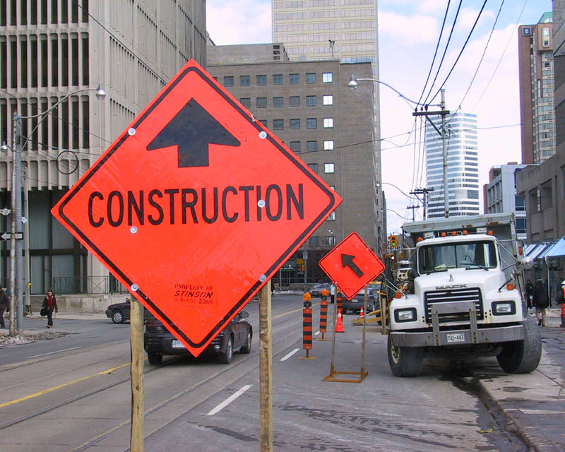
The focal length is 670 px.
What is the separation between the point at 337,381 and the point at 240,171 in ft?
32.0

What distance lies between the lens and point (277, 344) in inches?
817

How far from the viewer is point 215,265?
3.82 meters

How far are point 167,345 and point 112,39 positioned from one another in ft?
122

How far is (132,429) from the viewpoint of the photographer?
3.93 metres

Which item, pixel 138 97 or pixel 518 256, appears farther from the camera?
pixel 138 97

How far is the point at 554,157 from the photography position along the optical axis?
4294 cm

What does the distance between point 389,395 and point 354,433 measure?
10.6ft

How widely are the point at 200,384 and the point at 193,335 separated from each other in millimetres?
9033

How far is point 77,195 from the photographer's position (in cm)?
400

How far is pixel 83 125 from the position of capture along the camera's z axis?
47.0 metres

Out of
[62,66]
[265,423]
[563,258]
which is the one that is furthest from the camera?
[62,66]

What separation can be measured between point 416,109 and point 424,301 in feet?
58.2

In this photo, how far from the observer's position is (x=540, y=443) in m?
7.45

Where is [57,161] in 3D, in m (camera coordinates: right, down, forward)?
(-15.82, -4.55, 47.06)

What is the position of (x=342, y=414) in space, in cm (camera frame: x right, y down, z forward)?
(88, 276, 980)

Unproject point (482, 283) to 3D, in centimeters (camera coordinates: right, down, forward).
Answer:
(383, 111, 1285)

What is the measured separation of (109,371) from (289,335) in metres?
10.4

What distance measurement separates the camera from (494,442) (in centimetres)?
820

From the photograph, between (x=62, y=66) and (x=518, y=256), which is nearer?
(x=518, y=256)

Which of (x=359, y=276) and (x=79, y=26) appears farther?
(x=79, y=26)

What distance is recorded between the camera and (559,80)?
43.7 meters

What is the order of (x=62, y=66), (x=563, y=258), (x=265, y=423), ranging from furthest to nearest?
(x=62, y=66), (x=563, y=258), (x=265, y=423)
